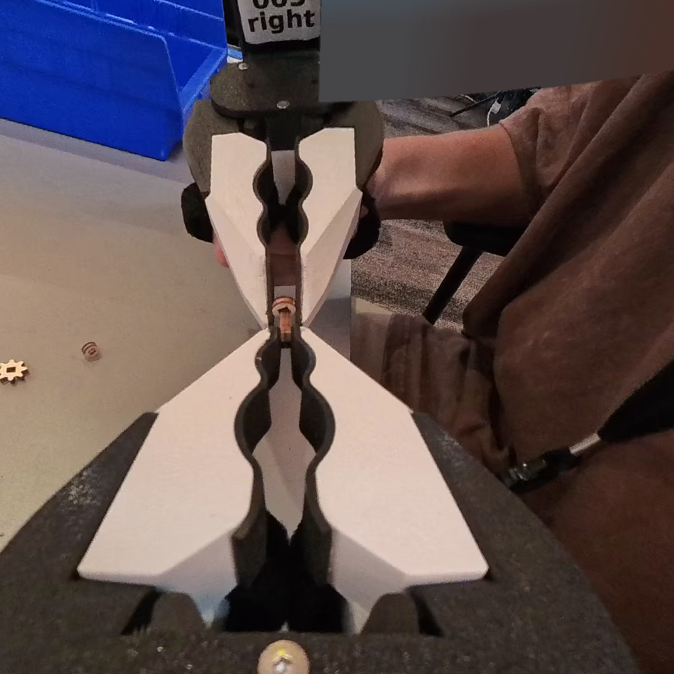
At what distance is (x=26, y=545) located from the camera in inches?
2.32

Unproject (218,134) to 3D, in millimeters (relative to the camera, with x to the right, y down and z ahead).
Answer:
(-57, -91, 199)

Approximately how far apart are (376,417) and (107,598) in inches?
2.45

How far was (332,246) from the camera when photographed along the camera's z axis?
167 mm

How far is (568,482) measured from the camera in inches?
8.52

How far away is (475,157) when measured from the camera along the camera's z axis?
0.356 metres

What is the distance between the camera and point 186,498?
71 mm

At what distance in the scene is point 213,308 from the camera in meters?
0.296

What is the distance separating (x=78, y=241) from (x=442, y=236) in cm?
173.2

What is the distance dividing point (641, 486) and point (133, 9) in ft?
2.071

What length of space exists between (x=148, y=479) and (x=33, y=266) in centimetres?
27.3

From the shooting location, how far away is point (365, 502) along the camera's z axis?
0.241 ft

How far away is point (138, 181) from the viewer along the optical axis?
14.72 inches

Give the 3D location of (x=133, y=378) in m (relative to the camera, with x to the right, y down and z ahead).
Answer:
(-0.122, 0.026, 0.236)

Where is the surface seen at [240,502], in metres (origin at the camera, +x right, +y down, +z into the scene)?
(-0.018, 0.030, 0.071)

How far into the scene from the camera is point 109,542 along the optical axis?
61 mm
